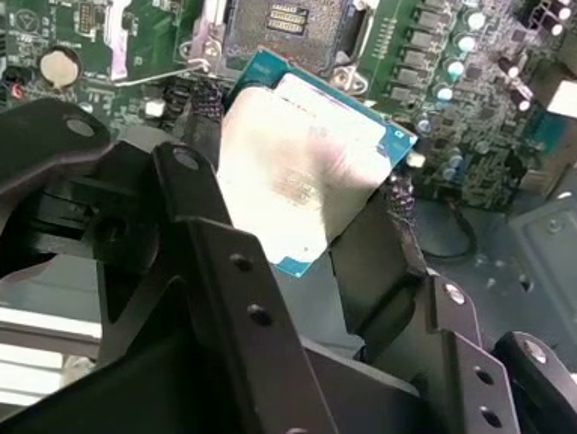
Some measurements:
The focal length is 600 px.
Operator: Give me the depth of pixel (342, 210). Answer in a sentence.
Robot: Its depth is about 14.9 cm.
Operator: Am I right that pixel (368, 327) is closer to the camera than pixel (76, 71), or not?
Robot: Yes.
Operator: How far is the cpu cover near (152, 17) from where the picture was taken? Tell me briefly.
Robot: Somewhere near 30.0 cm.
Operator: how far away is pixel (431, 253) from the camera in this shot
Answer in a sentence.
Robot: I'd estimate 33.1 cm.
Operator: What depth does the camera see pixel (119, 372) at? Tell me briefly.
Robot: 7.0 cm or so.
